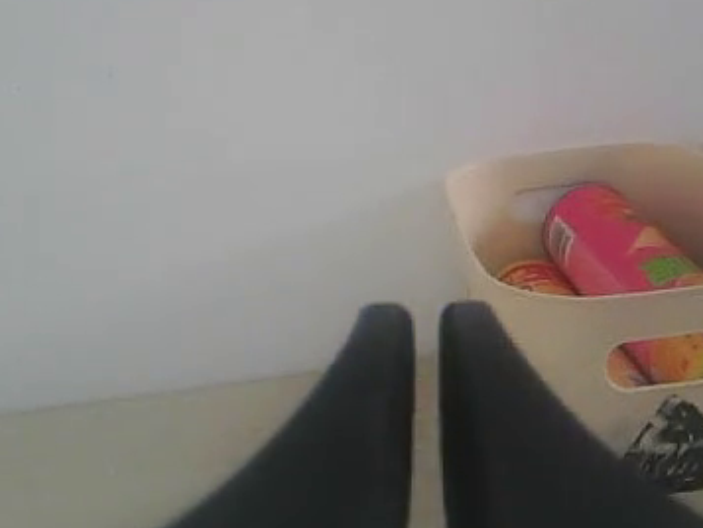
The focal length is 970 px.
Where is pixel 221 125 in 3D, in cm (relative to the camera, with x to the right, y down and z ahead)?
(-8.9, -9.6, 67.0)

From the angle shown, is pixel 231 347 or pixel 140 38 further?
pixel 231 347

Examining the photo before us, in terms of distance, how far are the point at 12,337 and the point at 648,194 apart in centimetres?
46.5

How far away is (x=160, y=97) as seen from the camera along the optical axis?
66.1cm

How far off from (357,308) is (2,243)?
25.1cm

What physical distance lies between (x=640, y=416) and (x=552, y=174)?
0.820 ft

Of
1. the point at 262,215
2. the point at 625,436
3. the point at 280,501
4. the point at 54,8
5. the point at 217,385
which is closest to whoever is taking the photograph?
the point at 280,501

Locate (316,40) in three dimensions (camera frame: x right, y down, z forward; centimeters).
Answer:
(-2.5, -15.1, 64.9)

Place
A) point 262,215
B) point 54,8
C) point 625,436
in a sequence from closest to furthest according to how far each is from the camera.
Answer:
point 625,436 < point 54,8 < point 262,215

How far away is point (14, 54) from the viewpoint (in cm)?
64.7

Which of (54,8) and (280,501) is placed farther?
(54,8)

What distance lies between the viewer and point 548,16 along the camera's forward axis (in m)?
0.648

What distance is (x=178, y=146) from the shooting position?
67.5 centimetres

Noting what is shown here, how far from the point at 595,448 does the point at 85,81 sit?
2.040 ft

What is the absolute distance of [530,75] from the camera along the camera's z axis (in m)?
0.664

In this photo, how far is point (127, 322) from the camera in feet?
2.381

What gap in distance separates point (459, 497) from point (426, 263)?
2.053ft

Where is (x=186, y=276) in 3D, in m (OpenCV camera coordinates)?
(-0.118, 0.008, 0.713)

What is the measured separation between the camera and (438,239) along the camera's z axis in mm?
709

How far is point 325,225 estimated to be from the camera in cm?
70.1

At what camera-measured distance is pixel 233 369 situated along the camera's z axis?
743mm

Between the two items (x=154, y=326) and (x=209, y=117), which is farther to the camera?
(x=154, y=326)

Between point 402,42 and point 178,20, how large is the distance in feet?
0.493
